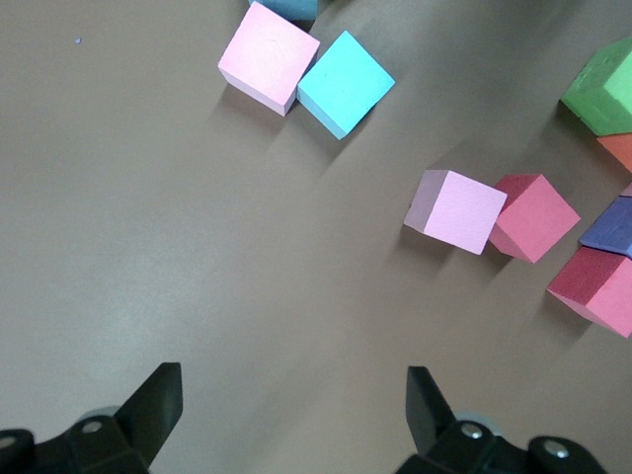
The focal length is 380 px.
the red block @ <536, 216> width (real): 3.0 in
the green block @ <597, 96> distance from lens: 13.6 in
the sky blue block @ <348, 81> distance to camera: 12.5 in
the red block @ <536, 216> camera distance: 13.6 in
